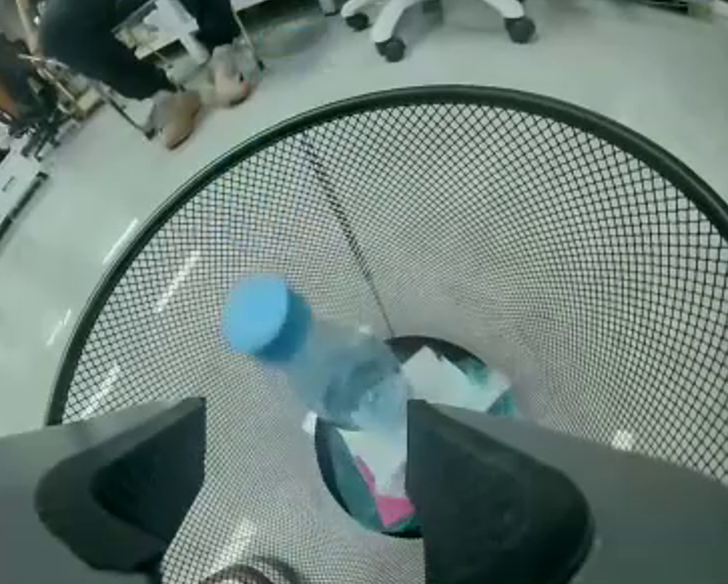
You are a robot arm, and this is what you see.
<question>Pixel (95,53) is how far from the camera? A rough figure will do. Spell it out.</question>
<answer>Four hundred seven millimetres.</answer>
<question>Compute the norm of the vector from pixel (81,145) to pixel (95,53). A rough figure will do. Spell it out.</question>
<answer>One thousand four hundred thirty millimetres.</answer>
<question>depth of pixel (81,145)
A rough figure will do. Spell it out.</question>
<answer>One thousand two hundred thirty-eight millimetres.</answer>
<question>ok so pixel (37,217) and pixel (37,356), which one is further away from the camera in this shot</question>
<answer>Pixel (37,217).</answer>
<question>Depth comparison between pixel (81,149) and pixel (544,111): which is farther?</question>
<answer>Pixel (81,149).</answer>
